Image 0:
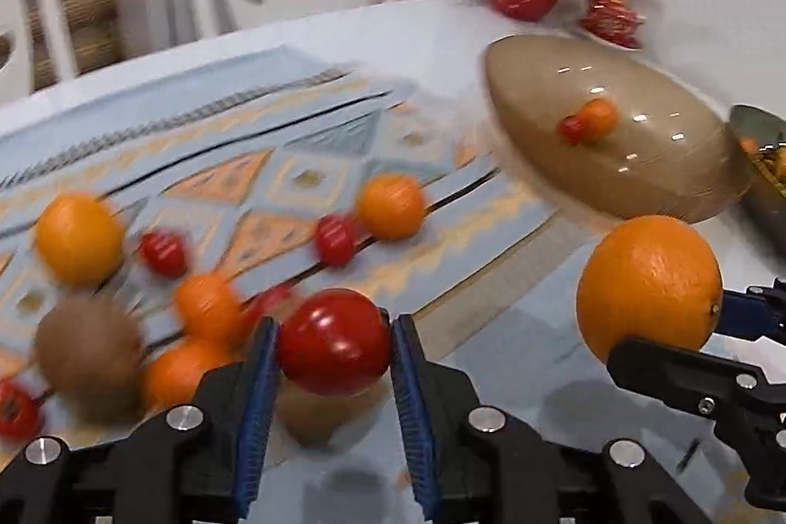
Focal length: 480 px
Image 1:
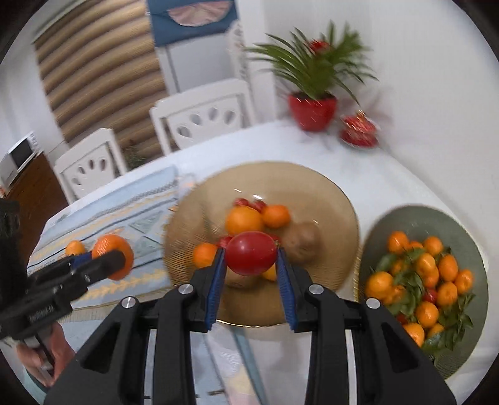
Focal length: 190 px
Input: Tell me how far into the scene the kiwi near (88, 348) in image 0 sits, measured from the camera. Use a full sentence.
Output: The kiwi near (88, 348) in image 0 has a depth from the camera of 7.1 inches.
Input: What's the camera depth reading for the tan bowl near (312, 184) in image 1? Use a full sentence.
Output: As far as I can tell, the tan bowl near (312, 184) in image 1 is 12.1 inches from the camera.
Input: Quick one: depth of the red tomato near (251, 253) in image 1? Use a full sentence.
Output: Seen from the camera, the red tomato near (251, 253) in image 1 lies at a depth of 4.3 inches.
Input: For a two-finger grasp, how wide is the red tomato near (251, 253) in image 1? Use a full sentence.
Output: The width across the red tomato near (251, 253) in image 1 works out to 1.2 inches.
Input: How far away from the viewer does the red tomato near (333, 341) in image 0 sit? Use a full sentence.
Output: The red tomato near (333, 341) in image 0 has a depth from the camera of 4.2 inches.
